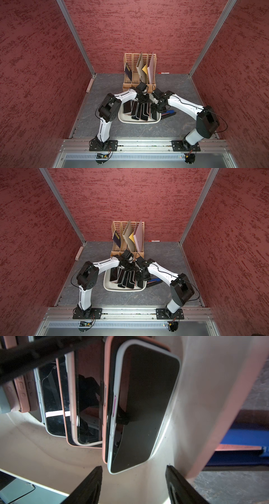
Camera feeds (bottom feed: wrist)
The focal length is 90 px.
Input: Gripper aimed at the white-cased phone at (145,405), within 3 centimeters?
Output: No
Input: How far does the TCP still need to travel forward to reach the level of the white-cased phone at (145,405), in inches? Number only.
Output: 2.0
